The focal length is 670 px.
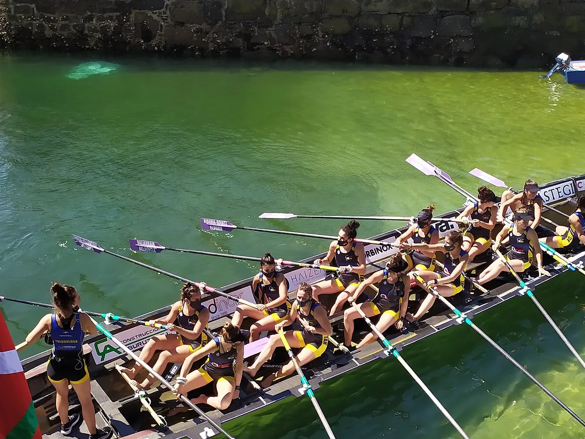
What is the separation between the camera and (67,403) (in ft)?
26.2

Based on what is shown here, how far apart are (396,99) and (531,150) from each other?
16.2 ft

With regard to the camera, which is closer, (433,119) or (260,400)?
(260,400)

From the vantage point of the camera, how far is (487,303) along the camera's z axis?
11.3 meters

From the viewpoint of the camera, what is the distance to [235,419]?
9.14 m

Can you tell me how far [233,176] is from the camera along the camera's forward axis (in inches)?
654

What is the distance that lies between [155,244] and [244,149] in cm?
685

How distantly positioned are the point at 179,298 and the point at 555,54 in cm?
1879

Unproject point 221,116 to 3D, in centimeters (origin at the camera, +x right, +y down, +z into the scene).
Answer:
(-213, -302, 2028)

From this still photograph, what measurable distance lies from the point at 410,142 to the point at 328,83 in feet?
17.0

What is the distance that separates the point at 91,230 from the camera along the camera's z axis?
1392cm

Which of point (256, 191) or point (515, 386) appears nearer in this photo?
point (515, 386)

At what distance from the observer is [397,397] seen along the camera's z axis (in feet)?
33.1

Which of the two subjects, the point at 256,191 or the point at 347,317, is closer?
the point at 347,317

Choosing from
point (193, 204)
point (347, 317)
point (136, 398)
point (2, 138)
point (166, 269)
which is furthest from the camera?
point (2, 138)

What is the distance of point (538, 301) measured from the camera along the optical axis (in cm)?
1220

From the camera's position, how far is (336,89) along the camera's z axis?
22.6 m

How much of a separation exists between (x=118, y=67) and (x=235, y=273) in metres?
13.2

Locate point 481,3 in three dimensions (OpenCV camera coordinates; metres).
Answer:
(6.56, -7.46, 24.34)

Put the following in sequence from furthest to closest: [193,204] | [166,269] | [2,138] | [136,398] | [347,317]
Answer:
1. [2,138]
2. [193,204]
3. [166,269]
4. [347,317]
5. [136,398]

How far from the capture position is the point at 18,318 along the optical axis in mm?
11328

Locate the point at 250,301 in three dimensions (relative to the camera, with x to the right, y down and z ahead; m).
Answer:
(-0.69, 1.33, 10.79)

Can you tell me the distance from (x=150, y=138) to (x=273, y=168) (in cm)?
381
